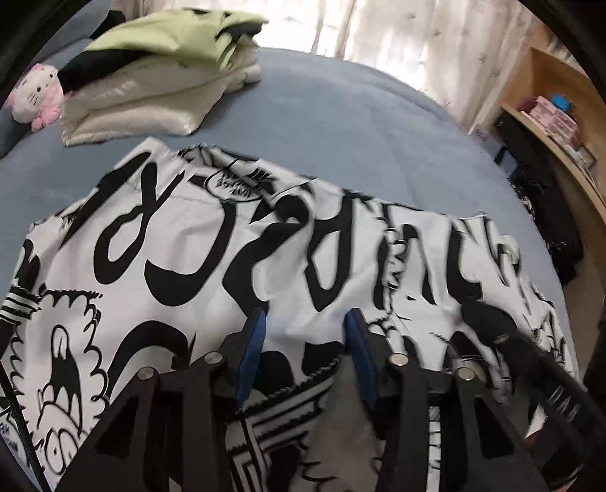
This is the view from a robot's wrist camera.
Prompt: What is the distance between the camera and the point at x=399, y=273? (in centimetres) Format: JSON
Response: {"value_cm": 14.8}

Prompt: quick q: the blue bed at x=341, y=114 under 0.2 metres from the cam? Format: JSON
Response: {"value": false}

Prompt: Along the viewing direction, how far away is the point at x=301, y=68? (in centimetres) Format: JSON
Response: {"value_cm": 54.8}

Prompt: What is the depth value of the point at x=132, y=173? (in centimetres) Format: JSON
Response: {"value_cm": 13.5}

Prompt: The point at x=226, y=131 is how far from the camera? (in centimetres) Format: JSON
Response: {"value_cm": 26.4}

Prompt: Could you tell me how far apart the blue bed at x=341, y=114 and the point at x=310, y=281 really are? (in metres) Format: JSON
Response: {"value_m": 0.382}

